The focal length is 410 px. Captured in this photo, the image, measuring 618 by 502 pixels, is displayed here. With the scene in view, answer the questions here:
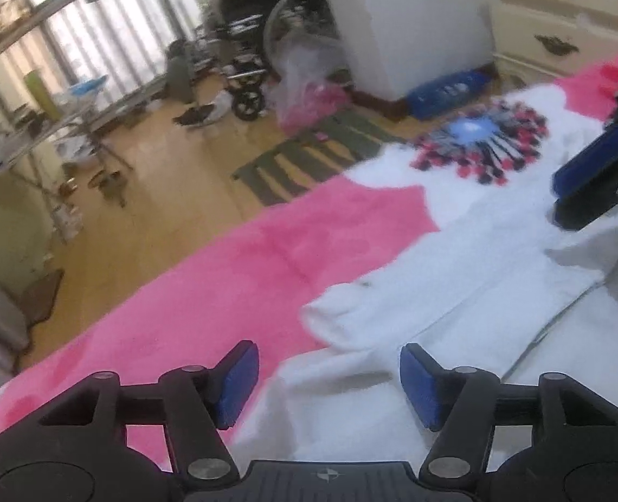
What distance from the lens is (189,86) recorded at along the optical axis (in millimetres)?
1627

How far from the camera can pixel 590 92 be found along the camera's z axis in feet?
0.993

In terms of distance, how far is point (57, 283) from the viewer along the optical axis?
131.3cm

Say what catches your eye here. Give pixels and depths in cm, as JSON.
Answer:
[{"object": "cream dresser", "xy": [561, 24], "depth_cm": 79.5}, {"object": "white garment", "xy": [463, 289], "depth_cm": 18.8}, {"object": "wheelchair", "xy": [268, 35], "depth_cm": 141.4}, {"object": "pink blanket", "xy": [241, 272], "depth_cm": 27.1}]

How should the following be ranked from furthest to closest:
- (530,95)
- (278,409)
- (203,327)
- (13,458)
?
(530,95), (203,327), (278,409), (13,458)

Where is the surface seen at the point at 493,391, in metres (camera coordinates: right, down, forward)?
(0.043, 0.033, 0.085)

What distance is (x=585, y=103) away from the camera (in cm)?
29.2

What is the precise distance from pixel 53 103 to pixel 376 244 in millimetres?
1580

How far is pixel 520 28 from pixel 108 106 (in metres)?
2.449

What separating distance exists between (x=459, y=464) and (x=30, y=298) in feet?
5.321

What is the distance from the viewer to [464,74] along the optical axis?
128.5 cm

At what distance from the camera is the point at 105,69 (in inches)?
88.20

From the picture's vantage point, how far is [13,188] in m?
1.379

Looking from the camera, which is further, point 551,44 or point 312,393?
point 551,44

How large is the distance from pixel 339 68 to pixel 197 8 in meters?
1.502

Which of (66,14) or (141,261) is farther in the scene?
(66,14)

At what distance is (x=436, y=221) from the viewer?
249 millimetres

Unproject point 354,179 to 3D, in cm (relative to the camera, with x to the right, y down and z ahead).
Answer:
(3.4, -5.5, 30.6)
